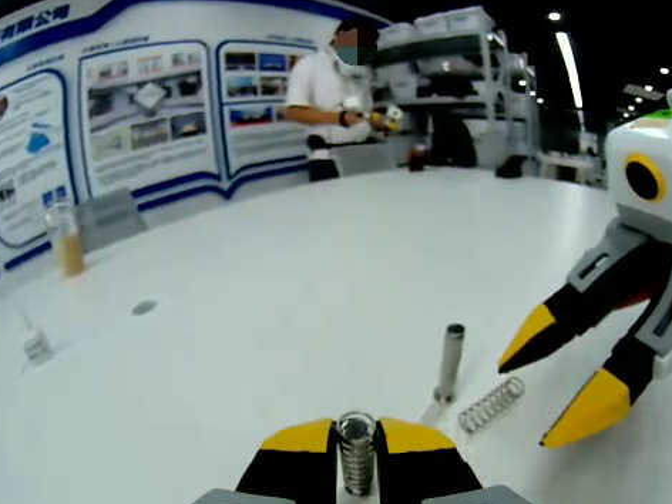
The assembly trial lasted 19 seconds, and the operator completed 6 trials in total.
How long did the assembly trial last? The assembly trial lasted 19 seconds.
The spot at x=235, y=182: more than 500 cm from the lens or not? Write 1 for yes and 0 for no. 0
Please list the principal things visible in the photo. Table, springs, metal pin, gripper fingers, person, shelves, wall posters
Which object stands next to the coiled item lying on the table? A metal pin with a dark top stands next to it.
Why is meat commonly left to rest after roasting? Resting allows the juices to redistribute so that the meat stays moist when it is carved.
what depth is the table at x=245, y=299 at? About 33.9 cm
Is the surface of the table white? Yes, it is white.
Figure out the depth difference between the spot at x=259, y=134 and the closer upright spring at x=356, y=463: About 207.5 cm
